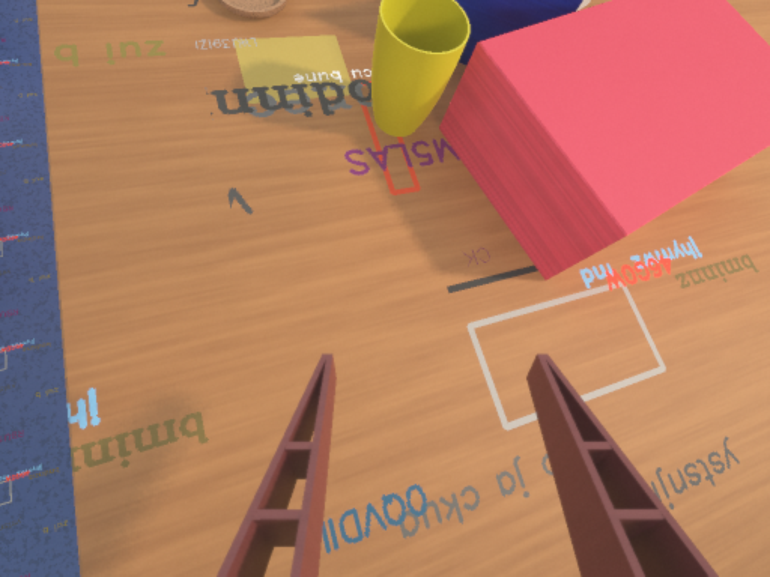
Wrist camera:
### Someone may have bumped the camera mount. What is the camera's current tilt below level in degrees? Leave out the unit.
69

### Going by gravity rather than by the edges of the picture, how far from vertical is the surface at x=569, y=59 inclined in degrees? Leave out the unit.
90

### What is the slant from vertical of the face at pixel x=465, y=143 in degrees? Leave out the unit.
0

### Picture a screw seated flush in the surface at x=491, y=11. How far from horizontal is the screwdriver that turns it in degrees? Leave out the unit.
0

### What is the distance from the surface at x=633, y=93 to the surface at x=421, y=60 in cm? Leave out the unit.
13

